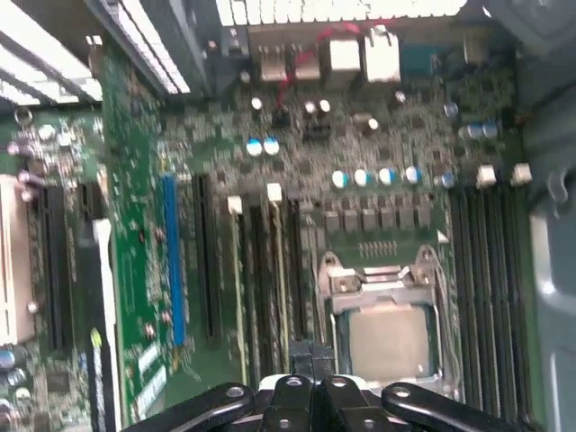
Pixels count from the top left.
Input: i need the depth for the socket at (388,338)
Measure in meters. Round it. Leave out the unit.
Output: 0.20
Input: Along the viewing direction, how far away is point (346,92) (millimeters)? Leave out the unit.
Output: 203
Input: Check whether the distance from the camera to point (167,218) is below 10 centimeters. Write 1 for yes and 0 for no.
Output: 0
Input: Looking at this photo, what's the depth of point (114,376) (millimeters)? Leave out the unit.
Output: 127
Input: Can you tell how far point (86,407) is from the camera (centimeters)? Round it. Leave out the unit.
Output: 19
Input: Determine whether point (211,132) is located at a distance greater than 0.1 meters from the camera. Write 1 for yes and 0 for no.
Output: 1
